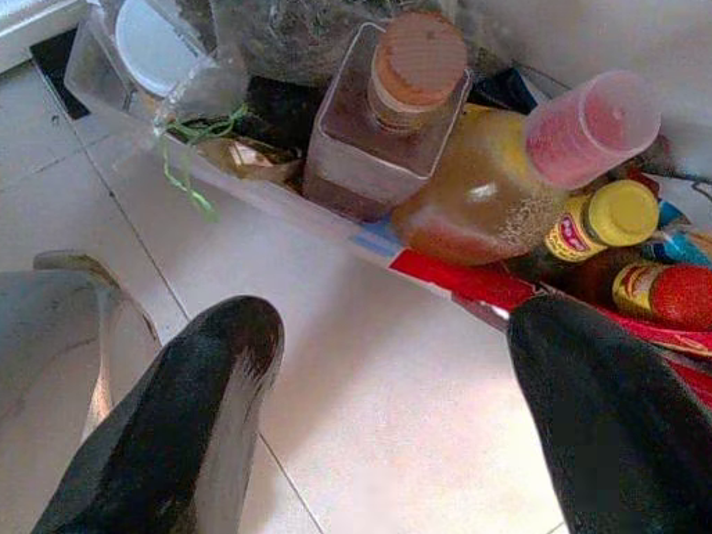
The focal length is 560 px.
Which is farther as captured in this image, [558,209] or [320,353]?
[320,353]

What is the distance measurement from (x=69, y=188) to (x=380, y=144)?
42.4 cm

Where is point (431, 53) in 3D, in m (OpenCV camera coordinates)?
(0.027, -0.078, 0.204)

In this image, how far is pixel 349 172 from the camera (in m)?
0.283

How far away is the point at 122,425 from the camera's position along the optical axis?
0.213 feet

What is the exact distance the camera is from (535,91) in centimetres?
32.6

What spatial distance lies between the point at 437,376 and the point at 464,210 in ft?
1.037

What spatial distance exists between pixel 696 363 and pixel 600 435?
0.843ft

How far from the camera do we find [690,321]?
26.5cm

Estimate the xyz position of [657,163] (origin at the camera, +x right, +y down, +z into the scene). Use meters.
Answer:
(0.179, -0.061, 0.331)

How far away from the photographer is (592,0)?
232 mm

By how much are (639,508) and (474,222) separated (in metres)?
0.225

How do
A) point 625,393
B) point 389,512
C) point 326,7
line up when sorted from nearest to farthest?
point 625,393, point 326,7, point 389,512

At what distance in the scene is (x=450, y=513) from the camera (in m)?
0.554

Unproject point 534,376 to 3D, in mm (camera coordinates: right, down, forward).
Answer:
(30, 18, 94)

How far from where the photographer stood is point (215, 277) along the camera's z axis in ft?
1.835

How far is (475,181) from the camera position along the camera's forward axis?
0.879 feet

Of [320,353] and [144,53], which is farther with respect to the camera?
[320,353]

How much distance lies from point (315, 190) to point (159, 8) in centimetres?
14.1

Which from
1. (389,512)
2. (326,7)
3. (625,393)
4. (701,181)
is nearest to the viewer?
(625,393)

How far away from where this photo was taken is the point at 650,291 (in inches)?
10.91

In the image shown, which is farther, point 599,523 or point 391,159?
point 391,159

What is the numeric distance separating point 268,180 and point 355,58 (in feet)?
0.418
